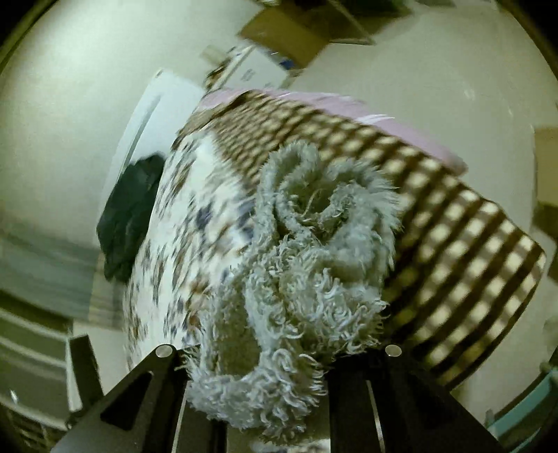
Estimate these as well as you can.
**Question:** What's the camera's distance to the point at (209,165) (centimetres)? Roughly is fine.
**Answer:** 58 centimetres

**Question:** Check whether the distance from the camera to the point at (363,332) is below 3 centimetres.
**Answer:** no

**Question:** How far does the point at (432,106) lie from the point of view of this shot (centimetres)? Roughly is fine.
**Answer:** 50 centimetres

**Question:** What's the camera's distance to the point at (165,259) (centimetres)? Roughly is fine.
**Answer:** 68 centimetres

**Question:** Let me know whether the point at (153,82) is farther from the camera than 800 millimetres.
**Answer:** yes

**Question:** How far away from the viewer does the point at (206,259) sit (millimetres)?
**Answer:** 430 millimetres

